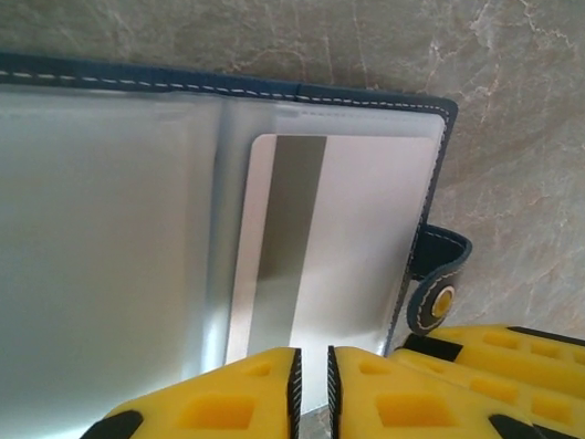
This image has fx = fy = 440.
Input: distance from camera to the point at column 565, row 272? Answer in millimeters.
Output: Depth: 256 millimeters.
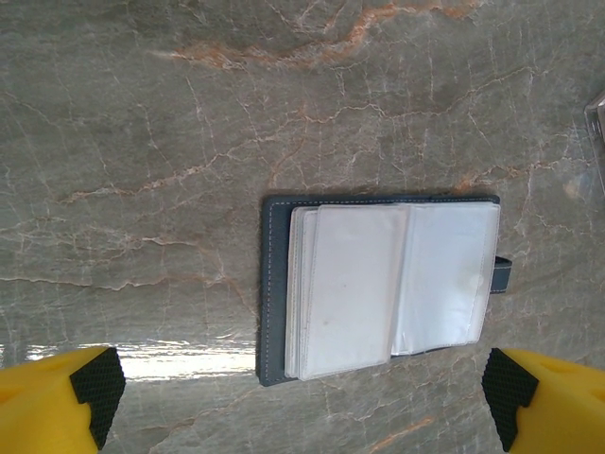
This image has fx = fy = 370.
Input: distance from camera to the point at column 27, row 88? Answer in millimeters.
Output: Depth: 138 millimeters.
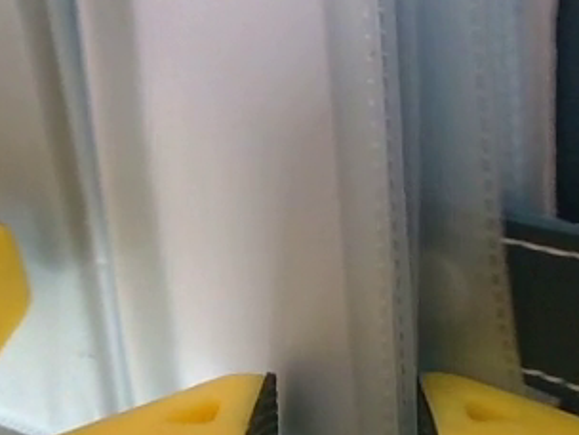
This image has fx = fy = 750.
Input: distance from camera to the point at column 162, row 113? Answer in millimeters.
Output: Depth: 106 millimeters.
